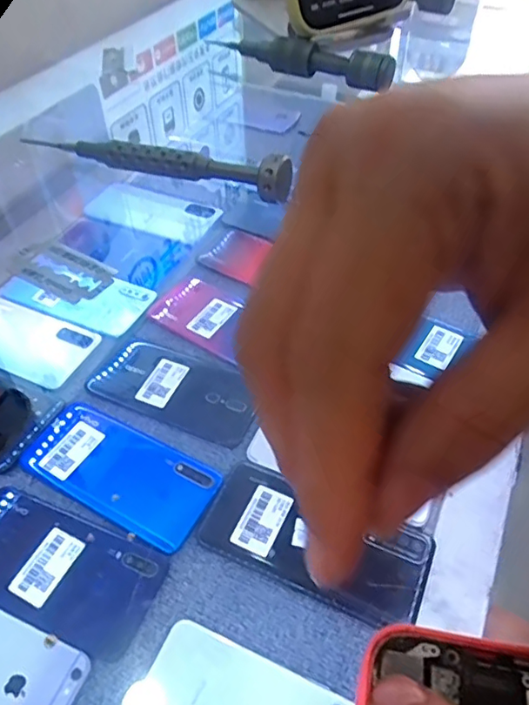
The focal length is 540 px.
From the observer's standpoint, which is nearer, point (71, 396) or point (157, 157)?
point (157, 157)

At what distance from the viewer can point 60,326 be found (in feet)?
1.797

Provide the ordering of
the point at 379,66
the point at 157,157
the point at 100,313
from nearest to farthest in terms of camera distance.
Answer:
the point at 157,157 → the point at 379,66 → the point at 100,313

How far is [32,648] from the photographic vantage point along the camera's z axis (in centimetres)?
36.0

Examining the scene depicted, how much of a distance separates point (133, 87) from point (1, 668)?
198.5 centimetres

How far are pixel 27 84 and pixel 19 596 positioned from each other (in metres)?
1.604

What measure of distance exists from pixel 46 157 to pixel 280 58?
1629 millimetres

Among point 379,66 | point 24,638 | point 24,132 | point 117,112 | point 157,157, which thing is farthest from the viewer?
point 117,112

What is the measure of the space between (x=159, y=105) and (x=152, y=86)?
113mm

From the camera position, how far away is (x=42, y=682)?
347 millimetres

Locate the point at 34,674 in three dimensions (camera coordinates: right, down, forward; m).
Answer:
(-0.148, 0.207, 0.350)

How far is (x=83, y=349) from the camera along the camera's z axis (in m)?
0.527

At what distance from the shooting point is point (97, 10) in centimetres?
183.8

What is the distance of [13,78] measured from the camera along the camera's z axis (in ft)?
5.039

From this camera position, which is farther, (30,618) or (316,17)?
(30,618)

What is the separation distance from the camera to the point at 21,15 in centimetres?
180.0

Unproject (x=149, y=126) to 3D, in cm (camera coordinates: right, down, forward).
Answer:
(-43.3, -84.9, 204.8)

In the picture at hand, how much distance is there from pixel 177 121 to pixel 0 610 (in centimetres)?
211.7

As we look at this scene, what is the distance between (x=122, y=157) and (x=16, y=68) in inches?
63.50

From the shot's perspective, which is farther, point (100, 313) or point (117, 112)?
point (117, 112)

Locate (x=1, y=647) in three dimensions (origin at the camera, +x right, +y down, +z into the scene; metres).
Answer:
(-0.175, 0.196, 0.361)

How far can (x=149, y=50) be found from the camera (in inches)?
75.22

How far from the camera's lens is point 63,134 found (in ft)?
5.583
